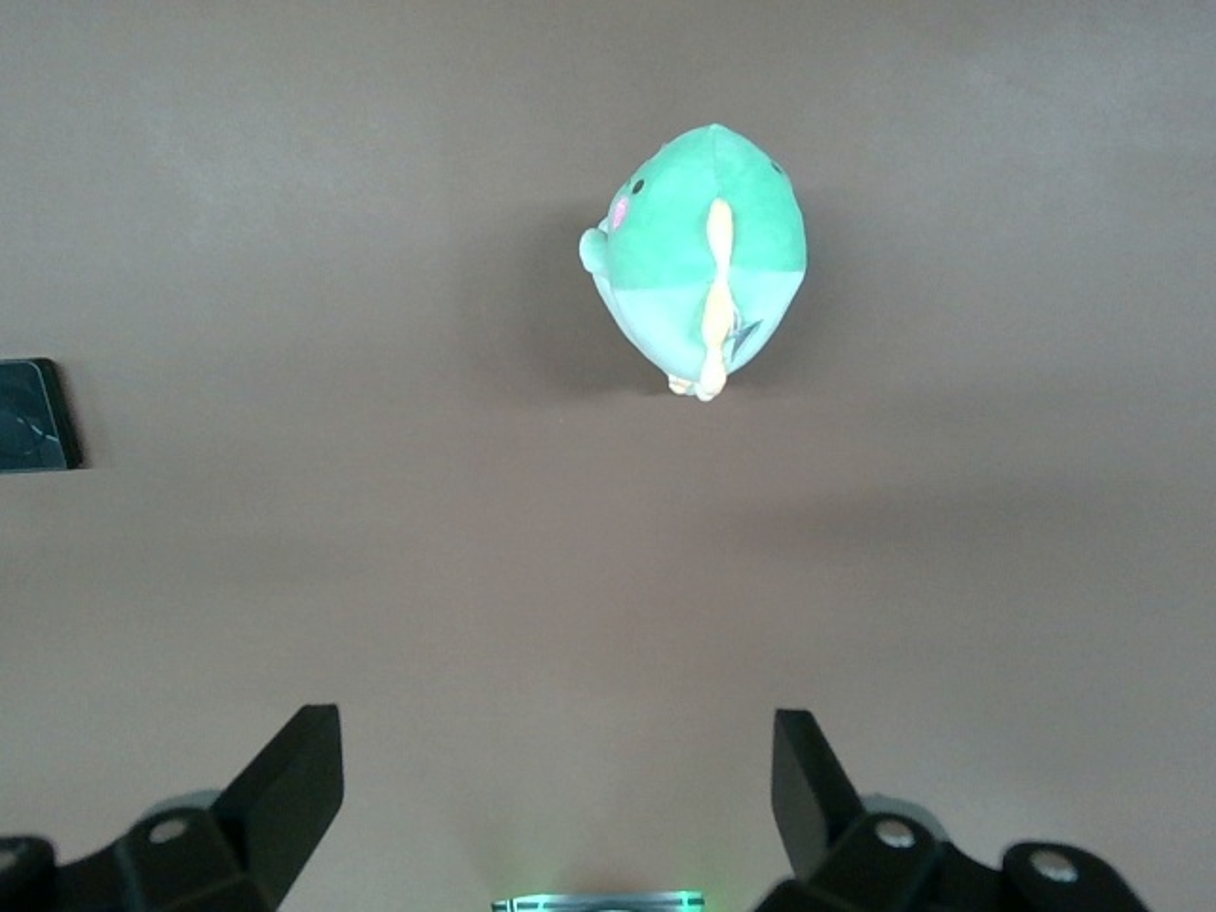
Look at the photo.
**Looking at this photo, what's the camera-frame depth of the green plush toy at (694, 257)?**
34.9 cm

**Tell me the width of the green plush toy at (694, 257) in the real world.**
11.3 cm

